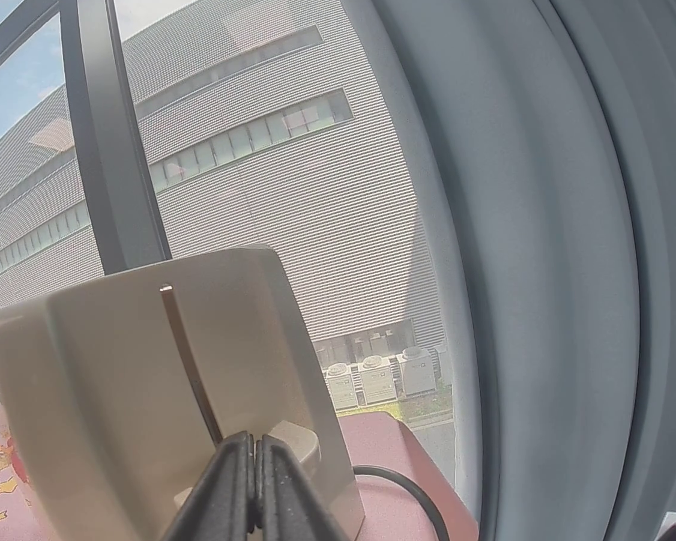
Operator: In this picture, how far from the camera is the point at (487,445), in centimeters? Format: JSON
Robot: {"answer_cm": 41.9}
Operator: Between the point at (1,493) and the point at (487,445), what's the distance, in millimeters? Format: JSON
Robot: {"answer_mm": 596}
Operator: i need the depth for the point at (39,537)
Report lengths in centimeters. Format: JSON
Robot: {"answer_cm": 10.3}
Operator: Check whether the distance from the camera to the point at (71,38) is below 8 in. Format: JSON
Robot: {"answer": false}
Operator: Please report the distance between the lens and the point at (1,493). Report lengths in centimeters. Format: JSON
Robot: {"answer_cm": 13.5}
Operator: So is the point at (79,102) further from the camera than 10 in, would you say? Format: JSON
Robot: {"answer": true}
